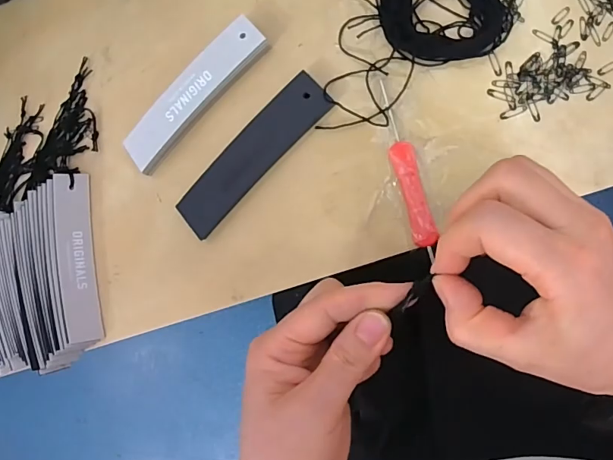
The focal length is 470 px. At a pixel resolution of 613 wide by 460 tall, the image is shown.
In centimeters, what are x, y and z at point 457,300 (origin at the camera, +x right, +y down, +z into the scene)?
(6.6, 3.1, 19.6)

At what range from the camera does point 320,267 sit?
0.986ft

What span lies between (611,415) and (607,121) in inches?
7.56

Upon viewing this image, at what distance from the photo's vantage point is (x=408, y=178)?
279 mm

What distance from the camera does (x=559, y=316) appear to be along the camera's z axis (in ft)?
0.538

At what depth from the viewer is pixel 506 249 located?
170 millimetres

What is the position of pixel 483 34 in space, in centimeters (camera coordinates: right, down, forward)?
(10.8, -12.9, 26.8)

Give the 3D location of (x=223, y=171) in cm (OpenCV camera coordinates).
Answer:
(-5.7, -3.9, 31.2)

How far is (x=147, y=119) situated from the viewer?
0.325m

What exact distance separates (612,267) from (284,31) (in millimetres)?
261

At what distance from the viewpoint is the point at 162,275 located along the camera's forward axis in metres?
0.334

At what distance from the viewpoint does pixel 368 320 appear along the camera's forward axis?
22.2 centimetres

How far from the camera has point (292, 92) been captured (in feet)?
0.982

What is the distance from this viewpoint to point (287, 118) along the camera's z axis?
0.989ft
